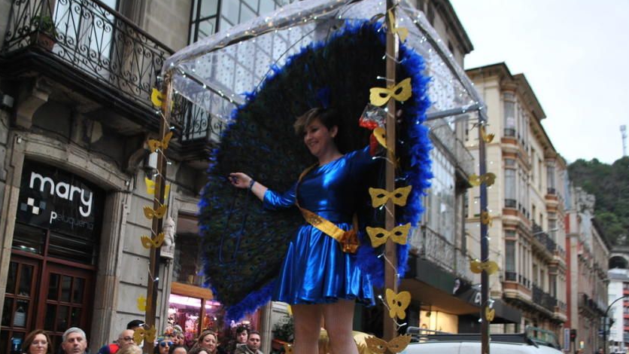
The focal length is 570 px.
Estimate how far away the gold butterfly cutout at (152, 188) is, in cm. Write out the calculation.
Edges: (145, 184), (170, 189)
Actual size ≈ 17.0 cm
Size in pixels = sqrt((170 - 145)^2 + (189 - 184)^2) = 25 px
Depth = focal length * actual size / size in pixels = 570 * 17.0 / 25 = 387.6 cm
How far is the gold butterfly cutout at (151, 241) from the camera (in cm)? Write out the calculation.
Edges: (141, 242), (164, 238)
Actual size ≈ 15.5 cm
Size in pixels = sqrt((164 - 141)^2 + (242 - 238)^2) = 23 px
Depth = focal length * actual size / size in pixels = 570 * 15.5 / 23 = 384.1 cm
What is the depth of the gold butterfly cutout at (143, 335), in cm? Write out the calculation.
Edges: (133, 335), (156, 335)
Actual size ≈ 14.3 cm
Size in pixels = 156 - 133 = 23 px
Depth = focal length * actual size / size in pixels = 570 * 14.3 / 23 = 354.4 cm
